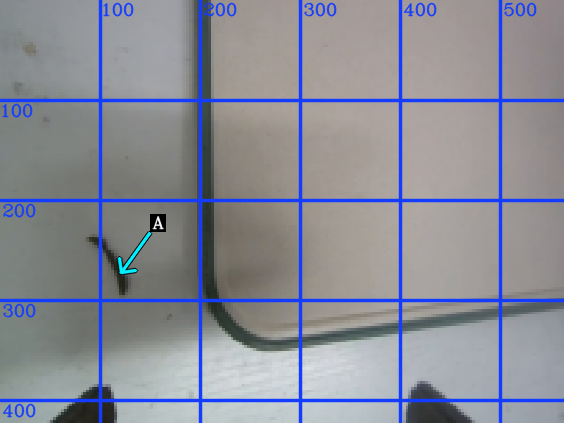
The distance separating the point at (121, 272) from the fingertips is 7.6 centimetres.
